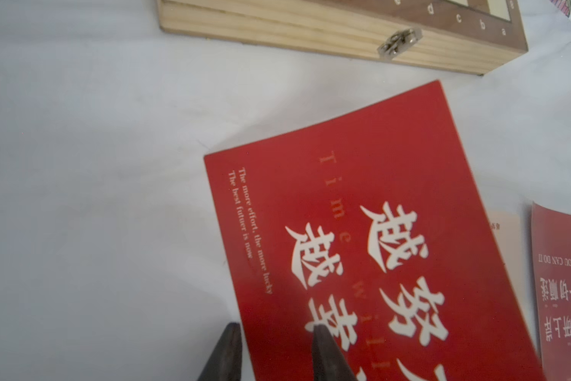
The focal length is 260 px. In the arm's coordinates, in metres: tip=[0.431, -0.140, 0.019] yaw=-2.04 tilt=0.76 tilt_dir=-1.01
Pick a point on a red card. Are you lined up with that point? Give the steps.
Red card: at (376, 230)
Spot straight below the gripper: (283, 341)
Gap right in the picture ≈ 0.023 m
Gap up in the picture ≈ 0.038 m
Picture right, in the arm's axes = (cos(yaw), sin(yaw)) = (cos(-2.04), sin(-2.04)) = (-0.452, -0.892)
Picture up, in the arm's axes = (-sin(yaw), cos(yaw)) = (0.892, -0.452)
Move = gap right × picture right + gap up × picture up = 0.023 × (-0.452, -0.892) + 0.038 × (0.892, -0.452) = (0.024, -0.038) m
Target = tip + move = (0.431, -0.140) + (0.024, -0.038) = (0.455, -0.178) m
Length of the move = √(0.024² + (-0.038)²) = 0.045 m
Lined up (within 0.02 m)? 0.045 ≥ 0.02, so no
